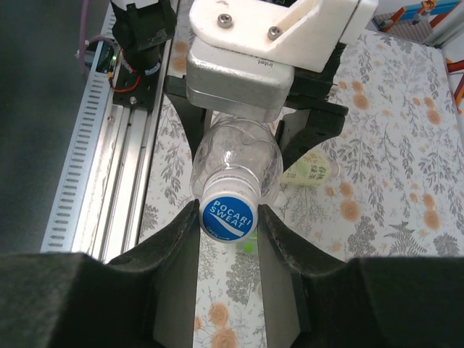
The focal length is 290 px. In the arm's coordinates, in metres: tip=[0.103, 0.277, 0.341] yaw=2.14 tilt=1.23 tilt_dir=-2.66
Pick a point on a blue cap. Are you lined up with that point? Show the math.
Blue cap: pixel (229, 212)
Where the gripper would land if lowered vertically: (230, 209)
Error right in the picture ≈ -0.003 m
Error up in the picture ≈ -0.004 m
Picture right, in the arm's axes = (cos(yaw), sin(yaw)) = (cos(2.14), sin(2.14)) = (-0.539, 0.842)
Picture up, in the arm's axes = (-sin(yaw), cos(yaw)) = (-0.842, -0.539)
Move = error right × picture right + error up × picture up = -0.003 × (-0.539, 0.842) + (-0.004) × (-0.842, -0.539) = (0.005, 0.000) m
Target = tip + move = (0.103, 0.277) + (0.005, 0.000) = (0.108, 0.277) m
Length of the move = √(0.005² + 0.000²) = 0.005 m
Lined up (within 0.02 m)? 0.005 < 0.02, so yes
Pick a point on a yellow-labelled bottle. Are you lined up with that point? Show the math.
Yellow-labelled bottle: pixel (313, 171)
Where the gripper would land if lowered vertically: (230, 209)
Error right in the picture ≈ 0.217 m
Error up in the picture ≈ 0.140 m
Picture right, in the arm's axes = (cos(yaw), sin(yaw)) = (cos(2.14), sin(2.14)) = (-0.539, 0.842)
Picture up, in the arm's axes = (-sin(yaw), cos(yaw)) = (-0.842, -0.539)
Move = error right × picture right + error up × picture up = 0.217 × (-0.539, 0.842) + 0.140 × (-0.842, -0.539) = (-0.235, 0.107) m
Target = tip + move = (0.103, 0.277) + (-0.235, 0.107) = (-0.132, 0.384) m
Length of the move = √((-0.235)² + 0.107²) = 0.258 m
Lined up (within 0.02 m)? 0.258 ≥ 0.02, so no
